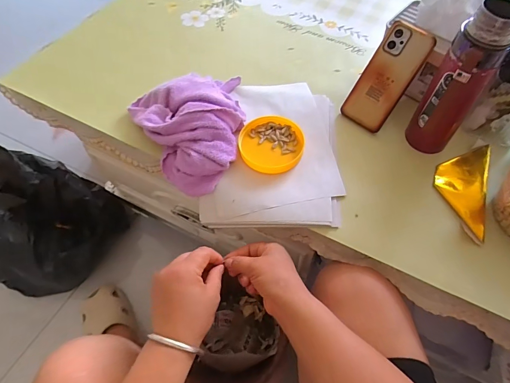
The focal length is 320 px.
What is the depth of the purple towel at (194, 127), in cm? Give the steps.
Opposite edges: (189, 73), (189, 196)
Actual size across the line of sight ≈ 18.5 cm
Apparent size = 196 - 73 = 123 px
Distance from the camera = focal length · actual size / apparent size = 320 · 18.5 / 123 = 48.1 cm
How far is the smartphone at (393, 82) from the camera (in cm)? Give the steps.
Opposite edges: (417, 27), (358, 125)
Actual size across the line of sight ≈ 18.3 cm
Apparent size = √((417 - 358)² + (125 - 27)²) = 114 px
Distance from the camera = focal length · actual size / apparent size = 320 · 18.3 / 114 = 51.4 cm
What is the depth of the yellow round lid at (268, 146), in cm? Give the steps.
Opposite edges: (237, 145), (304, 145)
Actual size across the line of sight ≈ 10.3 cm
Apparent size = 304 - 237 = 67 px
Distance from the camera = focal length · actual size / apparent size = 320 · 10.3 / 67 = 49.2 cm
